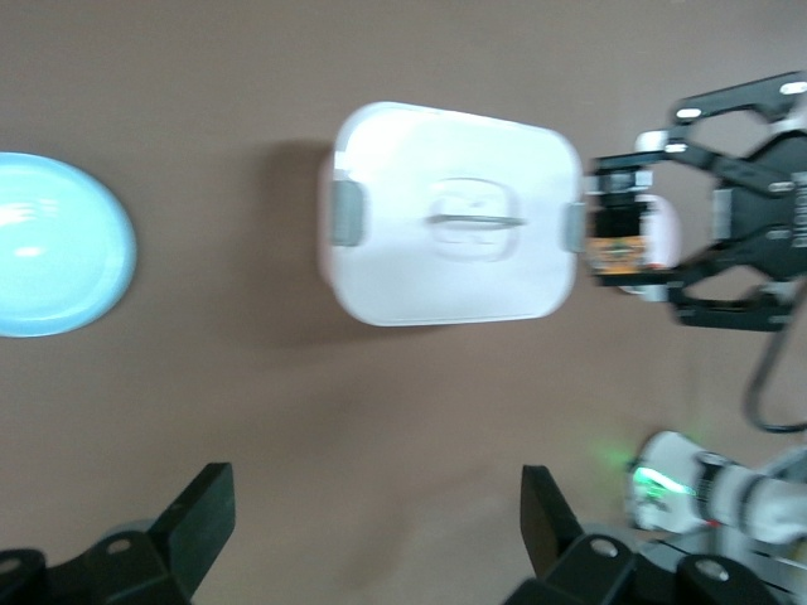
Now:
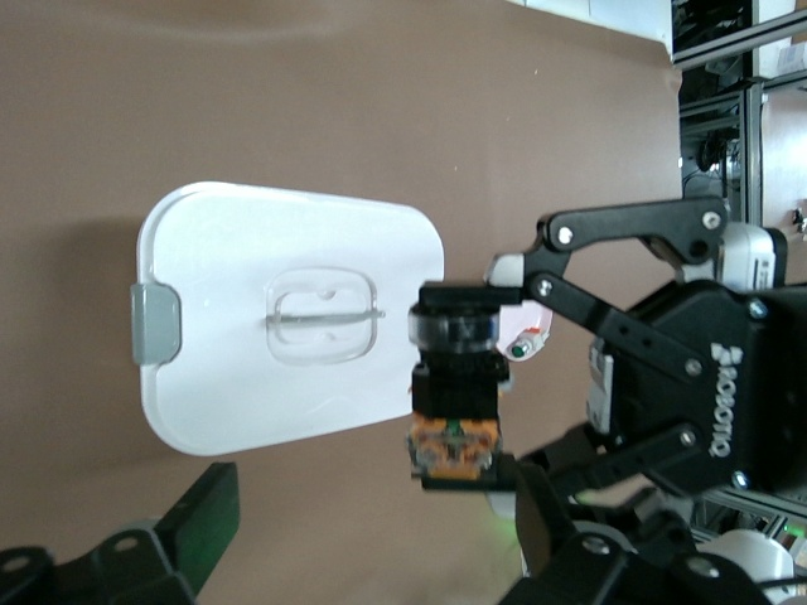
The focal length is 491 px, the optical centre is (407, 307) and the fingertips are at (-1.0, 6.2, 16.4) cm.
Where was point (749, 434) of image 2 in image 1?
out of view
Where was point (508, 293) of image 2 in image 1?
[652, 155]
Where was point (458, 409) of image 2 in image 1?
[622, 229]
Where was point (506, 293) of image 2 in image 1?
[650, 155]
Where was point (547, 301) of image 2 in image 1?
[679, 157]
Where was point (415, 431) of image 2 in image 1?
[592, 247]
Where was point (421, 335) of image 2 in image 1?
[595, 187]
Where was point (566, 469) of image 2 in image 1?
[694, 265]
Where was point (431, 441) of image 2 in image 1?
[601, 252]
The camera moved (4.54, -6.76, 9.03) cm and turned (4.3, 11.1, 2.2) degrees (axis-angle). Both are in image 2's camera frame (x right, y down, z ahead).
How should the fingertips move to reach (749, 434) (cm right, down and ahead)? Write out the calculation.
Same point in image 1: out of view, so can't triangulate
Estimated depth ≈ 18.9 cm
Right of the camera ≈ 13.4 cm
Down from the camera ≈ 4.9 cm
Offset = (right, down, depth) - fingertips = (13.4, 4.9, 18.9) - (-1.0, 6.2, 16.4) = (14.4, -1.3, 2.5) cm
If I closed now, would that point be between the fingertips? no
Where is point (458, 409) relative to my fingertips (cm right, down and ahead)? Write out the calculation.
Same point in image 1: (622, 229)
Lens distortion: small
With the camera's turn undone = (622, 229) rotated by (-4.3, -11.1, -2.2) degrees = (513, 264)
Parallax in y = 264 - 409 = -145 px
Pixels from centre = 264 - 307 = -43 px
Depth = (focal length × move down - pixels from centre × move ahead) / parallax = (491 × (-6.76) - (-43) × 9.03) / (-145) = (-3319.16 - (-388.29)) / (-145) = -2930.87 / (-145) = 20.2 cm
Right of the camera = (x - centre x) × depth / focal length = (458 - 407) × 20.2 / 491 = 2.1 cm
Down from the camera = (y - centre y) × depth / focal length = (409 - 307) × 20.2 / 491 = 4.2 cm
Offset = (right, down, depth) - fingertips = (2.1, 4.2, 20.2) - (-1.0, 6.2, 16.4) = (3.1, -2.0, 3.8) cm
If I closed now, would that point be between the fingertips? no
